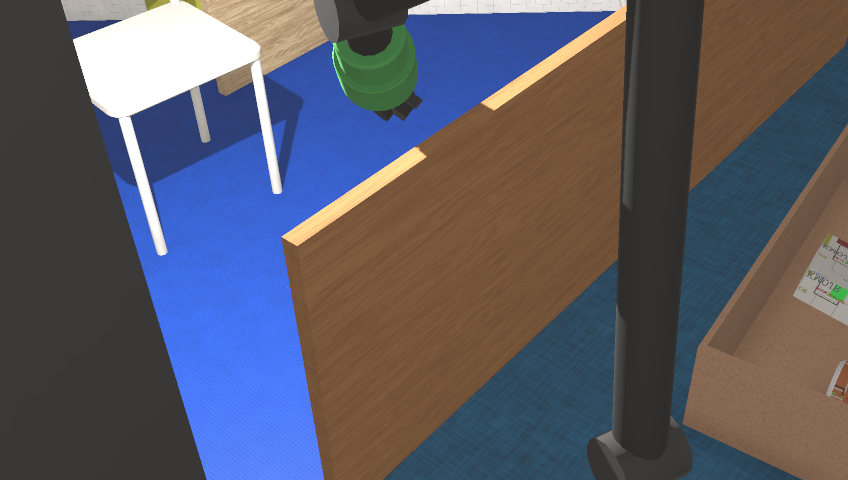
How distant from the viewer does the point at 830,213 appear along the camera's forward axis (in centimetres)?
130.8

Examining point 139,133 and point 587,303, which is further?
point 139,133

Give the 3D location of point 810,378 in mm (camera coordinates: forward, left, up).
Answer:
(1084, -436, -156)

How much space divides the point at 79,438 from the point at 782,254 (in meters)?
1.144

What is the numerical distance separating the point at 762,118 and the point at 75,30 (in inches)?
109.86

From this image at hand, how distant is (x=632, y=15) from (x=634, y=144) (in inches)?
3.37

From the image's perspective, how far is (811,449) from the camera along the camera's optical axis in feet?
3.130

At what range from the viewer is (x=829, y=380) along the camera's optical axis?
108.0cm

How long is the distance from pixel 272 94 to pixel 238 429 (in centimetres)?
141.1

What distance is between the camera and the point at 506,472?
1.006 meters

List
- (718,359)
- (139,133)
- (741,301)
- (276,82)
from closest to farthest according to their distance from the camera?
(718,359), (741,301), (139,133), (276,82)

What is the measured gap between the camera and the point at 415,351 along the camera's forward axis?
3.411 feet

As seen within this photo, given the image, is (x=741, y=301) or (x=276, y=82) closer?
(x=741, y=301)

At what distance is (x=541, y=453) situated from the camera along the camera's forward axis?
1.023m

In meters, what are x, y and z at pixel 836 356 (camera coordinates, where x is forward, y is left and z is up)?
(1.108, -0.475, -0.134)

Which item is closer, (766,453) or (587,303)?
(766,453)

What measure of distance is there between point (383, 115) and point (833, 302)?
0.519 meters

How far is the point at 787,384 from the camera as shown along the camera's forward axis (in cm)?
92.6

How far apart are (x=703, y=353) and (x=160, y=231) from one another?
1841 millimetres

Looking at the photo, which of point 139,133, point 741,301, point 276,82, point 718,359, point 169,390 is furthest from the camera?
point 276,82

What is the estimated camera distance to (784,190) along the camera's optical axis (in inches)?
53.39

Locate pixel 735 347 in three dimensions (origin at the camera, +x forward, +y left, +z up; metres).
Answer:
(1.112, -0.360, -0.124)

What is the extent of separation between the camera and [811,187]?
1.163 metres
